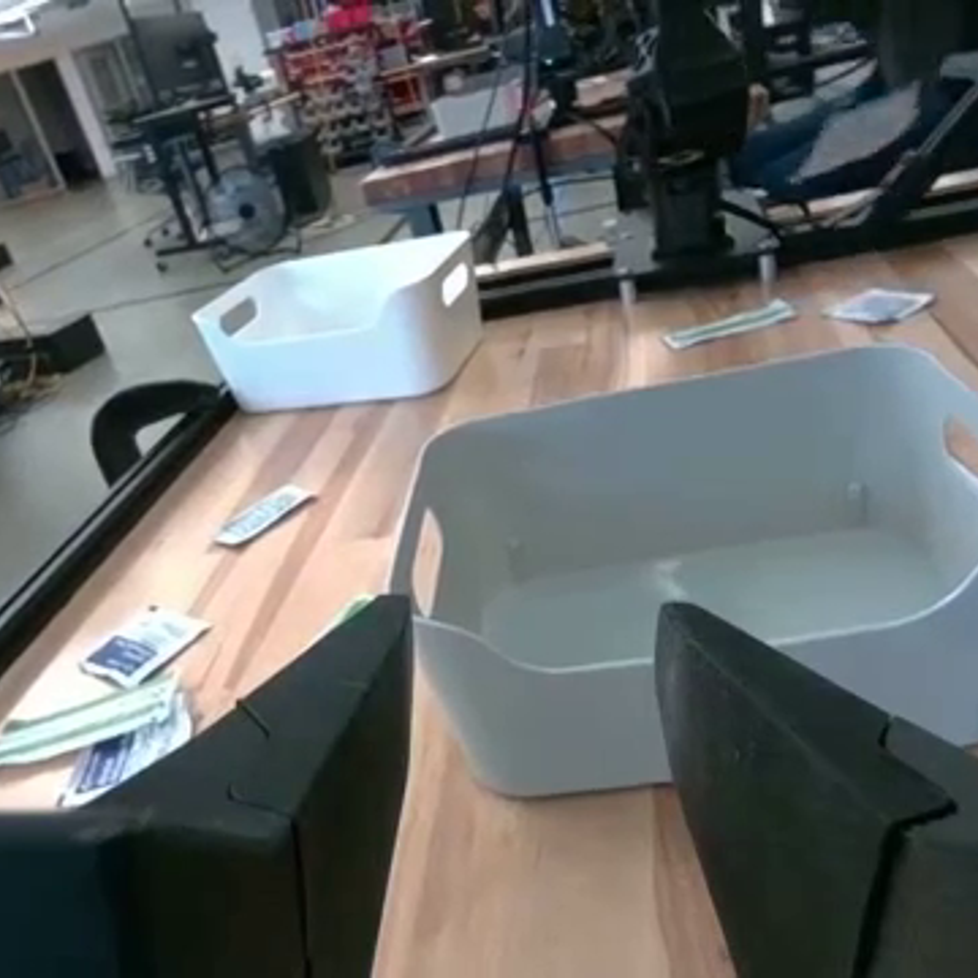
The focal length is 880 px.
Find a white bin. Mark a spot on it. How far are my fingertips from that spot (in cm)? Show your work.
Where the fingertips would meet: at (553, 651), depth ≈ 11.0 cm
White bin: at (305, 351), depth ≈ 64.1 cm
Ahead = object depth − fingertip depth = 64.1 − 11.0 = 53.1 cm
Right of the fingertips ≈ -13.1 cm
Down from the fingertips ≈ -12.5 cm
Total distance = √(ahead² + right² + down²) = √(53.1² + (-13.1)² + (-12.5)²) = 56.1 cm
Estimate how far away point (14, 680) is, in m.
0.440
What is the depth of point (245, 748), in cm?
6.7
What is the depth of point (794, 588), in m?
0.353
